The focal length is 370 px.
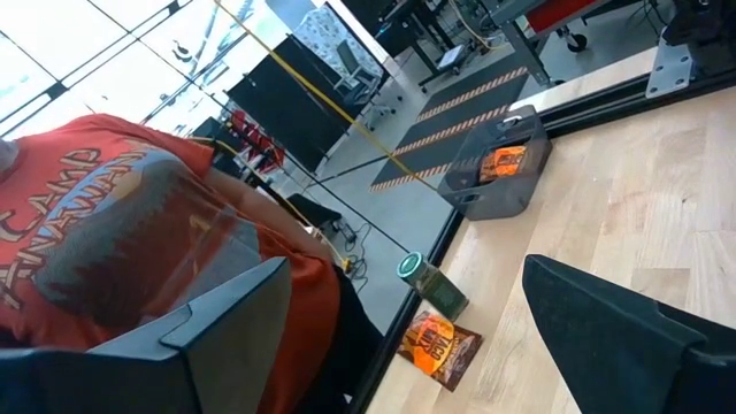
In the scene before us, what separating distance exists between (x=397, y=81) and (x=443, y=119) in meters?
2.51

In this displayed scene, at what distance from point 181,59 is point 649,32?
4.55 metres

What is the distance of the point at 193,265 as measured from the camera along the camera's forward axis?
0.59 metres

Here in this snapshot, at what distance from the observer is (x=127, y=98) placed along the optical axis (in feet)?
12.67

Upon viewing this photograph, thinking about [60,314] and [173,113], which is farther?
[173,113]

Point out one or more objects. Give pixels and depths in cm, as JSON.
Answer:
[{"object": "orange packet", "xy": [438, 344], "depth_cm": 51.0}, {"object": "green-lidded jar", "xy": [428, 280], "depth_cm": 50.8}]

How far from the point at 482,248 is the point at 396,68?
567.9cm

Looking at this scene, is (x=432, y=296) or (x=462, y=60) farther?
(x=462, y=60)

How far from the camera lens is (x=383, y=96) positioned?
18.898 ft

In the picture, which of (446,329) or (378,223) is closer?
(446,329)

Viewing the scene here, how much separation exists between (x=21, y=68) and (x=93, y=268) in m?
4.24

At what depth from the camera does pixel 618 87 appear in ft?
1.97

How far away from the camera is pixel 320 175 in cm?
553.7

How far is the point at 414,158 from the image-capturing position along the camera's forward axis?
3508 millimetres

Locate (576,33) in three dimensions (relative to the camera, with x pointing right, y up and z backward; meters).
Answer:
(1.549, 1.331, -2.782)

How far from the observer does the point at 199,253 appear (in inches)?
23.58

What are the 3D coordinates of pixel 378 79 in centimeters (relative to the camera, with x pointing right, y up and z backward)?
(11.5, 191.7, -546.9)

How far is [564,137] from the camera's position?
2.121 ft
